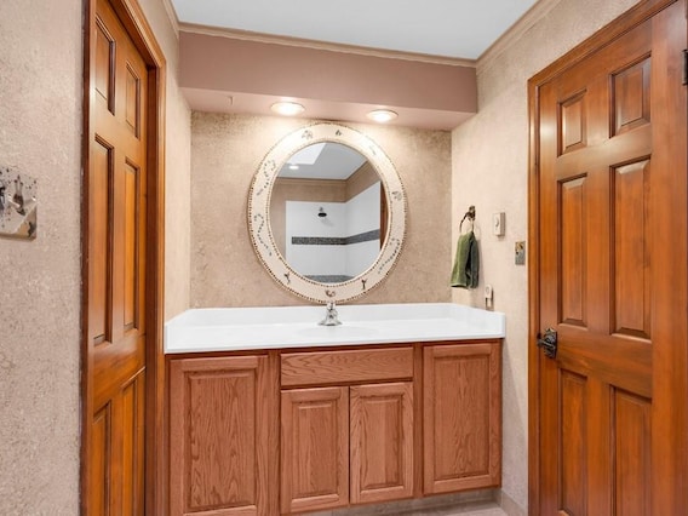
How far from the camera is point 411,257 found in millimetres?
2772

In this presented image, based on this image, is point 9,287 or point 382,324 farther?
point 382,324

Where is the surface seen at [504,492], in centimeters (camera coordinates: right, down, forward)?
(82, 119, 222)

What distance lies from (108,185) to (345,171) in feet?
4.97

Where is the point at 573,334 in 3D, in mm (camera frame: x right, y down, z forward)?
(913, 305, 1725)

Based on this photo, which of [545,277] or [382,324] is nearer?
[545,277]

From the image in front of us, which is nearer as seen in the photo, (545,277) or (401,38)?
(545,277)

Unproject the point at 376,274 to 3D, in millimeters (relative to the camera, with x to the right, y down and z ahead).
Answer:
(199, 100, 2709)

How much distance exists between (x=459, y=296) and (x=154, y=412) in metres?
1.77

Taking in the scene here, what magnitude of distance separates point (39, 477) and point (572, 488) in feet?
5.90

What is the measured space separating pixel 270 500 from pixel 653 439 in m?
1.56

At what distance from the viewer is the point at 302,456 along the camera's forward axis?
2.05 m

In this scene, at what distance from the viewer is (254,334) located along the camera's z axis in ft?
7.34

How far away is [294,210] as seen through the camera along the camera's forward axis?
263cm

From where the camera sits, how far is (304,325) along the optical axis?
257 centimetres

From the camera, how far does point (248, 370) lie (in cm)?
200

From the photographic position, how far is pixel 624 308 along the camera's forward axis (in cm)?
148

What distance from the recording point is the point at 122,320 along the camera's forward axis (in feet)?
5.05

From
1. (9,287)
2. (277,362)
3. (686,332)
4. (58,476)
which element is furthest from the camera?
(277,362)

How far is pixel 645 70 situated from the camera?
140 centimetres

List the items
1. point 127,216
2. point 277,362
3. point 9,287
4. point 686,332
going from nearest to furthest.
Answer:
point 9,287, point 686,332, point 127,216, point 277,362

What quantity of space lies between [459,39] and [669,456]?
1992 mm

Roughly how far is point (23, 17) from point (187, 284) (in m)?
1.71
